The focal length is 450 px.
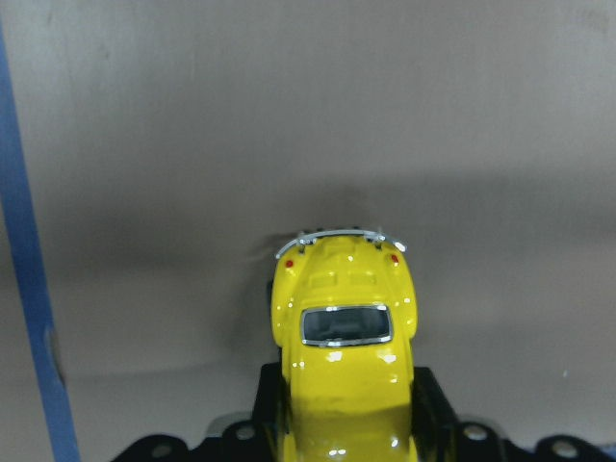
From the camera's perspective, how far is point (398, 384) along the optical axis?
0.408 feet

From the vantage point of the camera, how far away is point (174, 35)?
14.1 cm

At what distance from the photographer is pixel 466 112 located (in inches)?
5.86

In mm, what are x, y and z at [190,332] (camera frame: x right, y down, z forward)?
(-45, 38, 164)

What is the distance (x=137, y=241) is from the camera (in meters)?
0.156

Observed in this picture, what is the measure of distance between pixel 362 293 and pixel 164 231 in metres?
0.073

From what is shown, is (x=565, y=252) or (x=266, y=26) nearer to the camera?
(x=266, y=26)

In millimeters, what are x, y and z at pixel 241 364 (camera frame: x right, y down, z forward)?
(-27, 51, 168)

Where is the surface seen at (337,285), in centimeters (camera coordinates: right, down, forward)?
(0.7, 1.6, 13.1)

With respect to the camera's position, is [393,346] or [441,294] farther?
[441,294]

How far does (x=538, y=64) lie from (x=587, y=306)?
9.0 cm

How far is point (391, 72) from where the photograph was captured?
5.72 inches

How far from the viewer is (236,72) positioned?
5.67 inches

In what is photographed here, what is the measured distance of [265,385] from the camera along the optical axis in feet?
0.432

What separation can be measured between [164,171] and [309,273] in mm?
61

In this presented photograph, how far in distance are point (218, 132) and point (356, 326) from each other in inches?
3.05

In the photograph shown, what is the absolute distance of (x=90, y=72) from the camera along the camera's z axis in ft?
0.468

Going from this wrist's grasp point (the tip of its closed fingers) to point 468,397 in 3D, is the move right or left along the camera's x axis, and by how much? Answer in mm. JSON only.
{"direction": "right", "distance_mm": 49}

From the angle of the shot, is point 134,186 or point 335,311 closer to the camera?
point 335,311

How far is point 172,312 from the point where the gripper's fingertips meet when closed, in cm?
6.9

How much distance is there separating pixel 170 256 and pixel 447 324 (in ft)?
0.342

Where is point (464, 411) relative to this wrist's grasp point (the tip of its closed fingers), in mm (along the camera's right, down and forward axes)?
(48, 13, 15)

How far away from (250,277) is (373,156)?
0.061 m

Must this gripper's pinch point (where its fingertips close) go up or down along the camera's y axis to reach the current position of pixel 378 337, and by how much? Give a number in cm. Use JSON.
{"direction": "up", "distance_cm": 2.8}

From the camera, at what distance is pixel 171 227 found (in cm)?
15.5
